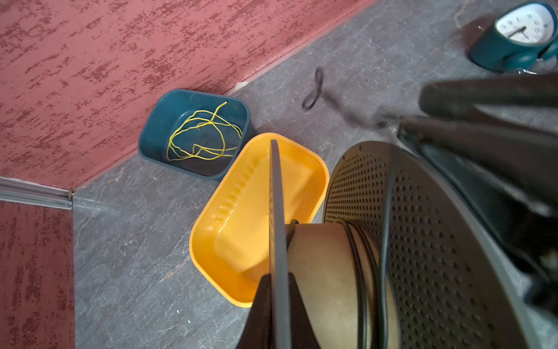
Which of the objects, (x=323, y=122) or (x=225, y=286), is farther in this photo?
(x=323, y=122)

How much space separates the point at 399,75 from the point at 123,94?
0.57 m

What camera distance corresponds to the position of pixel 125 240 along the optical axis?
43.8 centimetres

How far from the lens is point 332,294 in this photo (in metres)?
0.10

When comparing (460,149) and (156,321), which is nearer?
(460,149)

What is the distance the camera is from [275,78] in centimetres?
46.8

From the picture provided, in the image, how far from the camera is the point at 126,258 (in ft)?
1.39

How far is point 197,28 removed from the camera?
0.37m

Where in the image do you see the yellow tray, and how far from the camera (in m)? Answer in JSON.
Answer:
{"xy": [241, 211], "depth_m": 0.384}

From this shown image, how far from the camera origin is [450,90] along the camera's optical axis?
3.22 inches

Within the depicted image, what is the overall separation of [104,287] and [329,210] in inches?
19.97

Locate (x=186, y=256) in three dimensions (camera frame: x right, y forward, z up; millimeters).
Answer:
(-181, 391, -154)

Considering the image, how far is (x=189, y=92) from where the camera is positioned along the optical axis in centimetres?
43.2

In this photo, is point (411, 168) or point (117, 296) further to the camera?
point (117, 296)

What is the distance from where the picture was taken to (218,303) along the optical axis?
350 mm

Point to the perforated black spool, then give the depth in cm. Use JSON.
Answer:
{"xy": [423, 241], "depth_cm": 8.4}

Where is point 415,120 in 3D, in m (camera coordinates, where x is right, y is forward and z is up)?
(0.061, 0.086, 0.022)

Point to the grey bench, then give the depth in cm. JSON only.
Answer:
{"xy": [136, 241], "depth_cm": 43.0}

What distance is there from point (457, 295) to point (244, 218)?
0.34m

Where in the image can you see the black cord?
(359, 272)

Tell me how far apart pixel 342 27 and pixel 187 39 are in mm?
347
